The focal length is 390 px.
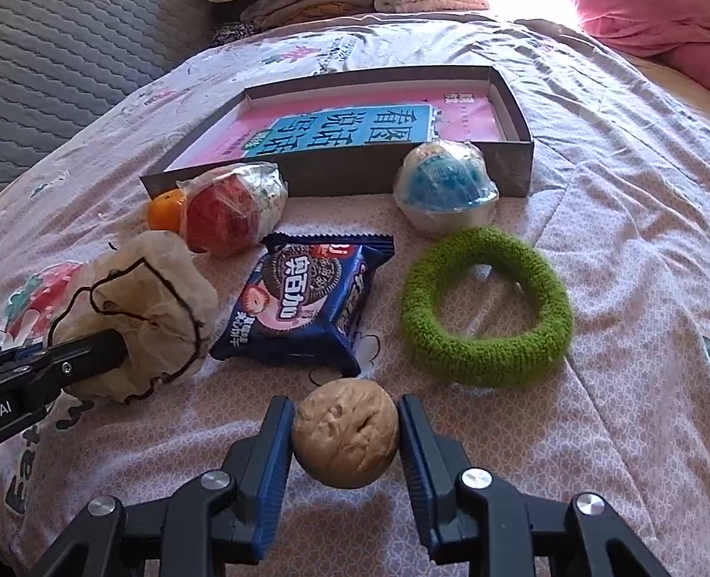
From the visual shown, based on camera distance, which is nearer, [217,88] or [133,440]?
[133,440]

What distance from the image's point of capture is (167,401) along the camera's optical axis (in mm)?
159

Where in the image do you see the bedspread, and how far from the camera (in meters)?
(632, 259), 0.170 meters

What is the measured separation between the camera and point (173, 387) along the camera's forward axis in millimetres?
164

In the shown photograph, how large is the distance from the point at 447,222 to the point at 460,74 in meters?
0.30

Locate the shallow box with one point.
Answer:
[513,119]

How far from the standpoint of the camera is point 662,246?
17.6 cm

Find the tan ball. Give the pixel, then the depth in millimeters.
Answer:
(345,431), 97 millimeters

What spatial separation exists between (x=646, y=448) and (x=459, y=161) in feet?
0.49

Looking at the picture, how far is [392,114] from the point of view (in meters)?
0.35

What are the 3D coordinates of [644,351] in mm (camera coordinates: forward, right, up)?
(133, 128, -26)

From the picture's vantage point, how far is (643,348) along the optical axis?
13.4 centimetres

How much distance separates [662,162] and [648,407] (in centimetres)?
24.3

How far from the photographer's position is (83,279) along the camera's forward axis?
0.15 m

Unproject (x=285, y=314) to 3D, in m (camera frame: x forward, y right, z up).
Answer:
(0.156, -0.028, -0.010)

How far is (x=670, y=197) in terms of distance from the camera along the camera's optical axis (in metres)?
0.20

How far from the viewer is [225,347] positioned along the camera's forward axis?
0.16m

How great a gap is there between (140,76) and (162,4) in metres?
0.34

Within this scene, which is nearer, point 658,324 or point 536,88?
point 658,324

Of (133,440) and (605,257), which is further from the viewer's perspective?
(605,257)
